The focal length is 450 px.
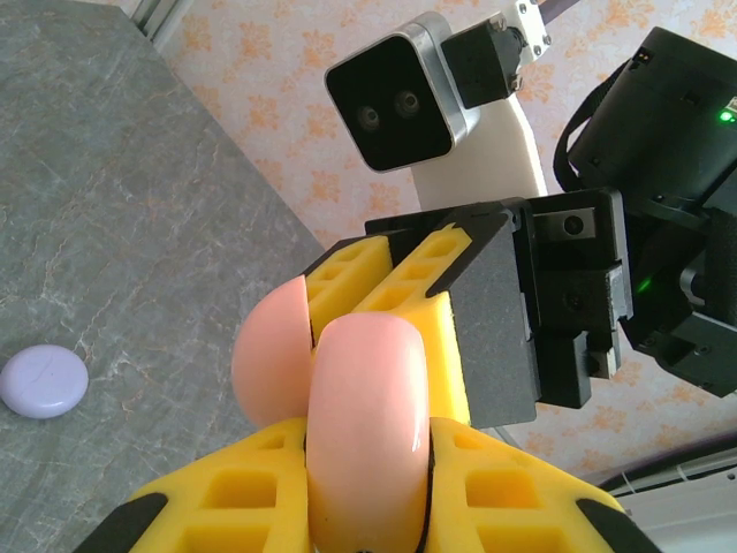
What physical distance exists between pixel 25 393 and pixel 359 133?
270mm

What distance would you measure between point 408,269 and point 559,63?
53.5 cm

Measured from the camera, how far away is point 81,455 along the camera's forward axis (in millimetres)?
302

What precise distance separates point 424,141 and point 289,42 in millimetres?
545

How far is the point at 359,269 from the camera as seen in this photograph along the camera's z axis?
0.142 metres

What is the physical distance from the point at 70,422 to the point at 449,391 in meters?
0.309

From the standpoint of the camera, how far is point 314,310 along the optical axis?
0.127 metres

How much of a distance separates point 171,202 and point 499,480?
487 mm

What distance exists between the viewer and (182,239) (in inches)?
18.47

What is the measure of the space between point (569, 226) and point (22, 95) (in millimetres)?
492

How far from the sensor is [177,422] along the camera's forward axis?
36.4 cm

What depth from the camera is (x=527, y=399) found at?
130 millimetres

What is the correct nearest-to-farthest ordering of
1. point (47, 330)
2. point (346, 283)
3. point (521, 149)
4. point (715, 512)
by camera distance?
point (346, 283), point (521, 149), point (47, 330), point (715, 512)

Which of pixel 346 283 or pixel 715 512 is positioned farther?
pixel 715 512

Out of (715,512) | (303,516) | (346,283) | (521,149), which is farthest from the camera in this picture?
(715,512)

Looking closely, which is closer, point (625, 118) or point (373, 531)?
point (373, 531)

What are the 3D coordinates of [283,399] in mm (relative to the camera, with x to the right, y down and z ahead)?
(-17, 27, 99)

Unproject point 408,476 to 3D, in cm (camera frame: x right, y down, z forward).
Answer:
(0.7, 2.9, 6.6)

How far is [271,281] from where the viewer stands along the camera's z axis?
539mm

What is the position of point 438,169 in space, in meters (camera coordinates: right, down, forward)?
(0.029, -0.042, 0.175)

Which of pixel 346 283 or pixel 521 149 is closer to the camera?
pixel 346 283

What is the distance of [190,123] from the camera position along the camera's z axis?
1.902 ft

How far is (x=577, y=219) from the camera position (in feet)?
0.465
